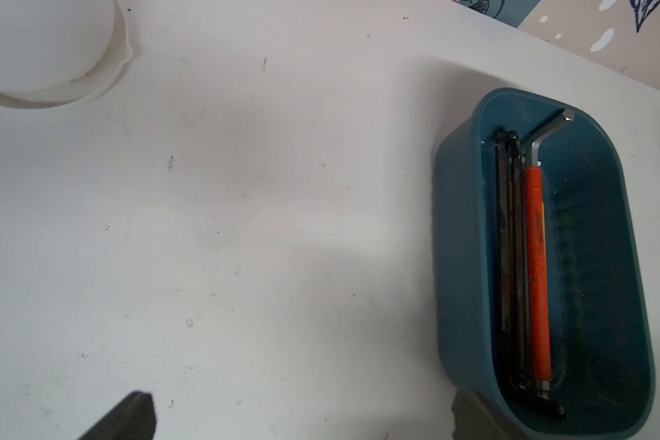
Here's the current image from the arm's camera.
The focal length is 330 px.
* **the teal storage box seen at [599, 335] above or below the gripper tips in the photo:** above
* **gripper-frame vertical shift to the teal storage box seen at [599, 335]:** down 121 mm
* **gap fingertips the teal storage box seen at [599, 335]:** 315 mm
